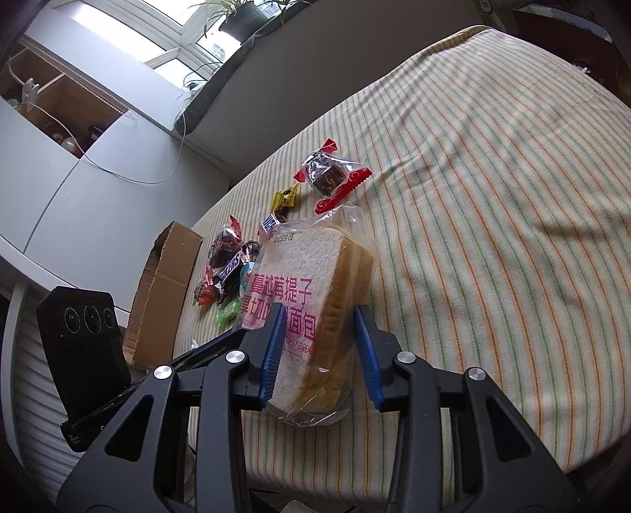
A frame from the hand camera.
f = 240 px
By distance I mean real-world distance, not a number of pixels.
Question: Length of the straight line joining point <435, 205> and point <211, 297>? Round it. Spell it out.
Answer: ten inches

Question: Would you say point <322, 325> or point <365, 197> is farther from the camera?
Answer: point <365, 197>

Question: If you stretched a string from point <322, 325> straight to point <497, 169>, how long would it be? Round it. Spell it out.
Answer: six inches

Question: How far off is point <469, 229> from whoever took this picture? Round it. Spell it out.
Answer: five inches

Question: How far does the camera sit from point <497, 169>? Round it. Spell it out.
Answer: five inches

Question: What distance is point <435, 205> from the camera at? Round it. Spell it out.
Answer: six inches

